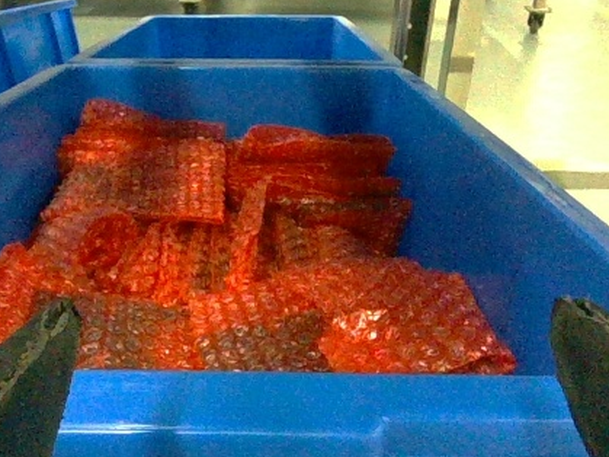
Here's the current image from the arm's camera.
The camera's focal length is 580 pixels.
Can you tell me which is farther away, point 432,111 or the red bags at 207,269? Farther: point 432,111
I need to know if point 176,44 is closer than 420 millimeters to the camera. no
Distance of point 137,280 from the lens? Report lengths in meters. Looks like 0.35 meters.
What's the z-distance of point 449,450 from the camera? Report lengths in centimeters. Looks like 15 centimeters.
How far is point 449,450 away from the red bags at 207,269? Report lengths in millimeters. Straight line: 255 millimeters.
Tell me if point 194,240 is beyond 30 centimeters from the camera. yes
